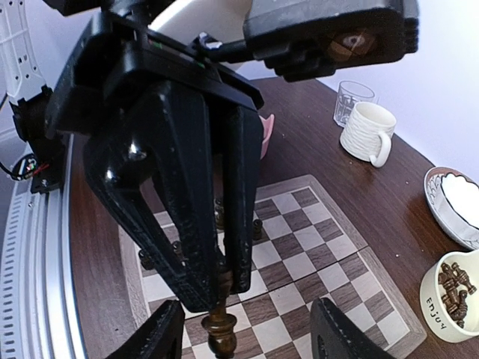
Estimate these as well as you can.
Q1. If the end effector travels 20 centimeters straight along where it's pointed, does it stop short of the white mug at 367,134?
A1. yep

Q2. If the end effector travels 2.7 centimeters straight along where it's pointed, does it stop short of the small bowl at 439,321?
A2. yep

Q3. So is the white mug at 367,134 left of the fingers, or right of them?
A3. right

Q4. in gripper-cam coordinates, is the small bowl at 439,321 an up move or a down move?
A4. down

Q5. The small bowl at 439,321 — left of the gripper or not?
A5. nope

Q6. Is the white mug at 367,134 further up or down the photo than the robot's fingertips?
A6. up

